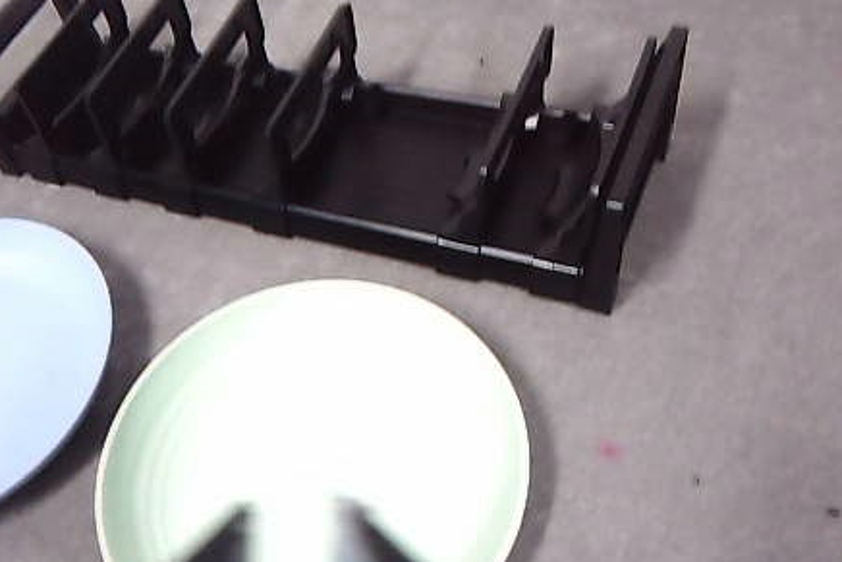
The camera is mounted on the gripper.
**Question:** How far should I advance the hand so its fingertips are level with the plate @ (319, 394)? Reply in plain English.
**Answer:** The approach depth from the fingertips to the plate @ (319, 394) is about 29.1 cm.

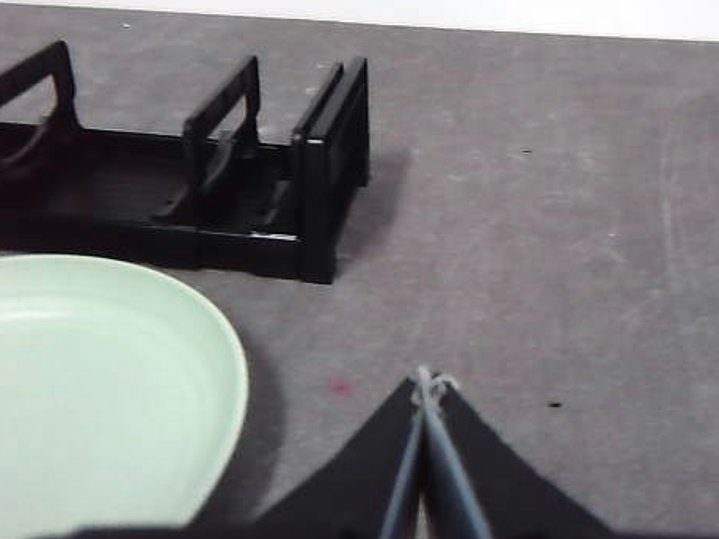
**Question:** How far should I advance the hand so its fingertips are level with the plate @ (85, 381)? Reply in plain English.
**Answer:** The approach depth from the fingertips to the plate is about 13.8 cm.

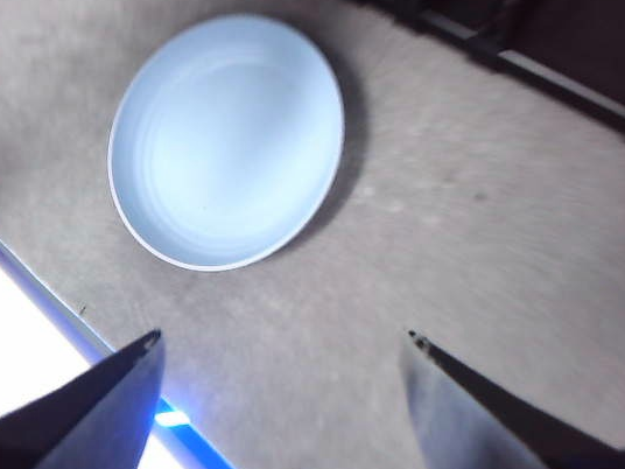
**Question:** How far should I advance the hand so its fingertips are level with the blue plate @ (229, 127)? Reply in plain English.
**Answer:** The approach depth from the fingertips to the blue plate is about 31.3 cm.

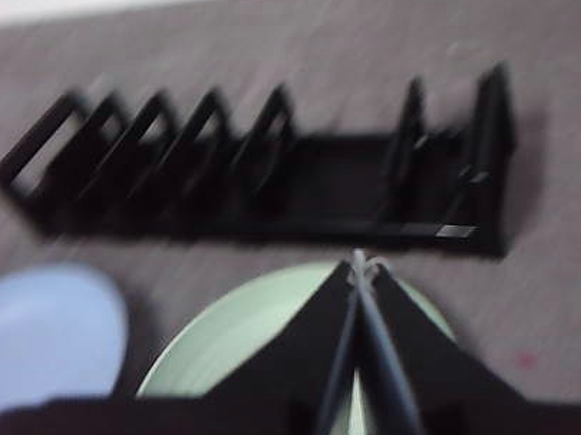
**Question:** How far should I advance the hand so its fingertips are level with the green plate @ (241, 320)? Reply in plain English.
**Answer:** The approach depth from the fingertips to the green plate is about 25.1 cm.

